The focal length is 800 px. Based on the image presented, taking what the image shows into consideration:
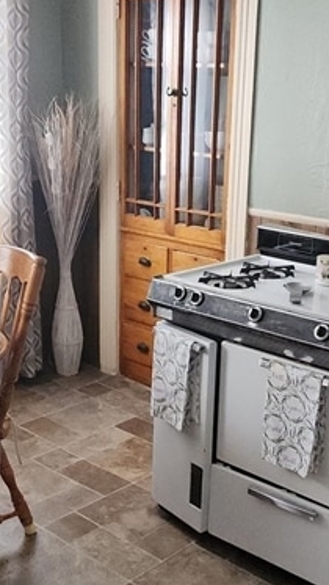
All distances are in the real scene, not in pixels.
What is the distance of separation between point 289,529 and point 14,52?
2585mm

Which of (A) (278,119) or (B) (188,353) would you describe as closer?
(B) (188,353)

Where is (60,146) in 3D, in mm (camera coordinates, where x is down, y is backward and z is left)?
(-693, -3948, 496)

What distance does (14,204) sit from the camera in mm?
4017

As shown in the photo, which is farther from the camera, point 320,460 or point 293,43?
point 293,43

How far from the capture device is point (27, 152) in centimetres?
407

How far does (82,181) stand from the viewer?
4040 mm

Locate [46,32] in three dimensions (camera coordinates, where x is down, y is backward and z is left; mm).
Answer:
(-1301, -4186, 590)

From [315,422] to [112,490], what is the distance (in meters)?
1.13

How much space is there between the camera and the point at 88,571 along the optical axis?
8.51 ft

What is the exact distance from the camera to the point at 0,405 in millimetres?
2682

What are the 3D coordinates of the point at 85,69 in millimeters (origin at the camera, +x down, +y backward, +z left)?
(-1113, -4162, 393)

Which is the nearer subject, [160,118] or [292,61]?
[292,61]

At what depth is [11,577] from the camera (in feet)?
8.37

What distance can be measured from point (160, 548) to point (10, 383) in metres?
0.77

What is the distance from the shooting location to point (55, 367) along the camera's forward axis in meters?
4.44

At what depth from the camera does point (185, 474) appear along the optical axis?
280cm

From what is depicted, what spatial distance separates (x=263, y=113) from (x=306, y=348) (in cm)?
140

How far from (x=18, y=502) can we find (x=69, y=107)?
1.96m

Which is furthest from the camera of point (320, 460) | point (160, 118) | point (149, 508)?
point (160, 118)

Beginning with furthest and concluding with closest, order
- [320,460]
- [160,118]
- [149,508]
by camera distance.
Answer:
[160,118] → [149,508] → [320,460]

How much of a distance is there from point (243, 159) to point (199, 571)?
177 centimetres

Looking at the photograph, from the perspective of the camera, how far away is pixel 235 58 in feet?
11.4
